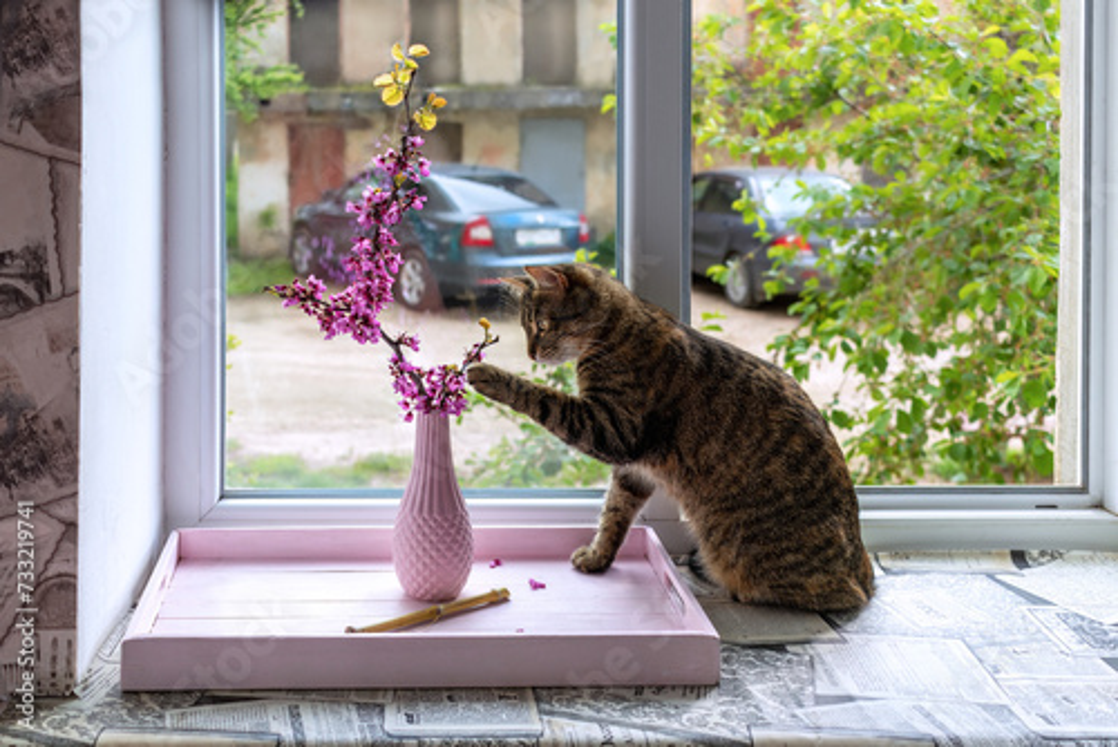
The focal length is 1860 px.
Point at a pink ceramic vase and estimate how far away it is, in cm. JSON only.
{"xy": [432, 519], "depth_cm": 163.8}
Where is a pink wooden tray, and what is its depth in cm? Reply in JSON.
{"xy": [354, 582], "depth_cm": 171.2}
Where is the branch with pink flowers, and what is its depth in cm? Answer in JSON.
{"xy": [383, 260], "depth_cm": 161.6}
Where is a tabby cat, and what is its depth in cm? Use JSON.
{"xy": [692, 439], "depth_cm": 170.6}
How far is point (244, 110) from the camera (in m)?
1.839
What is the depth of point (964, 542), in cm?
189.5
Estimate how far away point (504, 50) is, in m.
1.849
